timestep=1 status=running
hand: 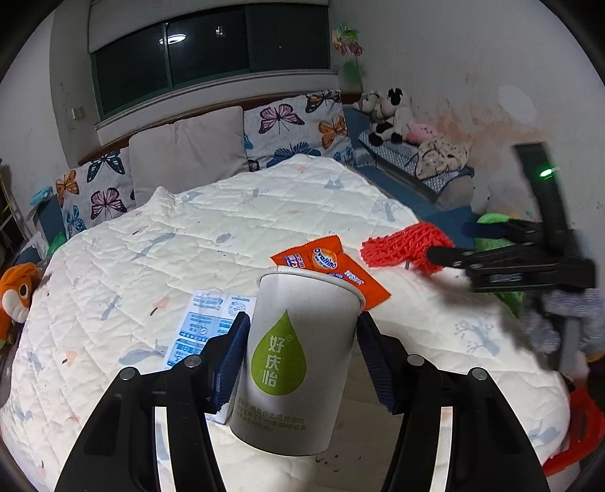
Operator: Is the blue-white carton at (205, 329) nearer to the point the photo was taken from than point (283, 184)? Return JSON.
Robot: {"value": true}
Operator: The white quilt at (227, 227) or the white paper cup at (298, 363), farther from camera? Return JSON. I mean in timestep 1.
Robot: {"value": "white quilt"}
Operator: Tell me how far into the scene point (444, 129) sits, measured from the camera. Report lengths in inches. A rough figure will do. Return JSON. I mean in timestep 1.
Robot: {"value_in": 35}
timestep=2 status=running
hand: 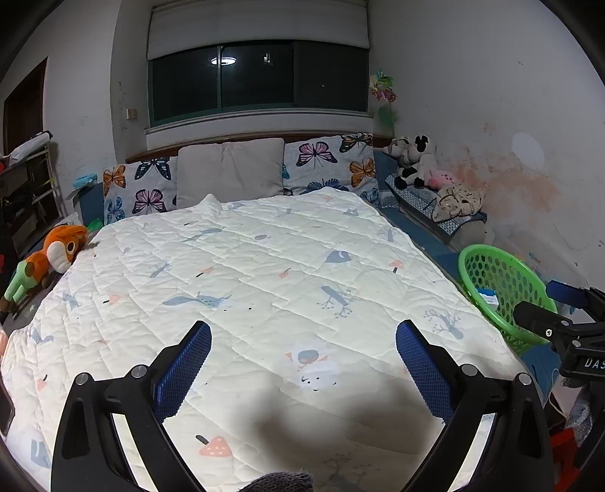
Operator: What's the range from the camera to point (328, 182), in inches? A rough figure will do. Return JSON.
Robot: {"value_in": 47}
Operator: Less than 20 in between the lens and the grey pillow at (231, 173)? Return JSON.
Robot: {"value": false}
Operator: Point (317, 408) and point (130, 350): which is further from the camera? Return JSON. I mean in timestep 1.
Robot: {"value": "point (130, 350)"}
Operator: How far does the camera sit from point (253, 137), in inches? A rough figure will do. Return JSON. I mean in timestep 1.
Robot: {"value_in": 38}
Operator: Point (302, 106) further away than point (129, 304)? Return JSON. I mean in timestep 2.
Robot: {"value": true}
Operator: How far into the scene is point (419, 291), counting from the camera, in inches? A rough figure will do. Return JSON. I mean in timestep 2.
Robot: {"value_in": 12}
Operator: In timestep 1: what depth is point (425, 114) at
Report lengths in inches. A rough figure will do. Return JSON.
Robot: {"value_in": 38}
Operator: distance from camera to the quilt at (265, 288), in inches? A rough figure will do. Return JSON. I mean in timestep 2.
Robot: {"value_in": 12}
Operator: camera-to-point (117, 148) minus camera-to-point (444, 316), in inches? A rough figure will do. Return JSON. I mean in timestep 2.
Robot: {"value_in": 32}
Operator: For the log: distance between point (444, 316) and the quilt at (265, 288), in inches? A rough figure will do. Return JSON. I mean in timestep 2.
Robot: {"value_in": 10}
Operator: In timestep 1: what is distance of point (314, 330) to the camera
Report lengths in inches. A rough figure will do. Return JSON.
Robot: {"value_in": 4}
